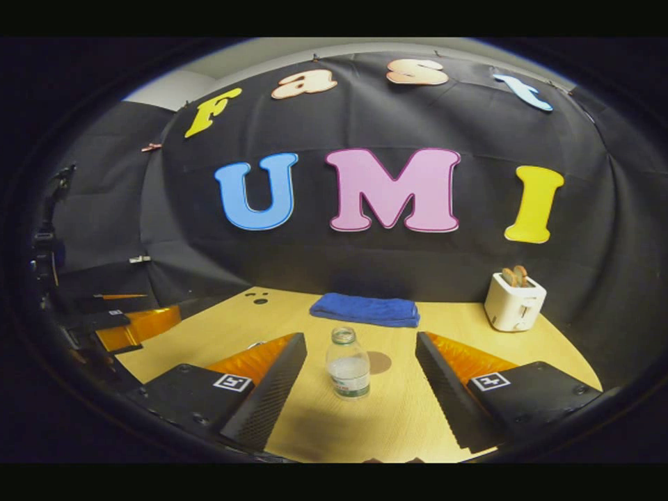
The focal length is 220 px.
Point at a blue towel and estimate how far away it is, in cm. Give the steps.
Pixel: (351, 308)
Edges: (313, 305), (419, 315)
Apparent span = sqrt((419 - 313)^2 + (315 - 305)^2) = 106 px
True span: about 32.5 cm
Distance from the camera = focal length * true span / apparent span = 220 * 32.5 / 106 = 67.5 cm
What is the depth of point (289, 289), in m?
0.801
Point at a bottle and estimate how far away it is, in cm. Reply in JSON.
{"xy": [346, 355], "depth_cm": 26.5}
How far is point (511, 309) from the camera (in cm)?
46.4
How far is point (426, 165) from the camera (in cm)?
53.7
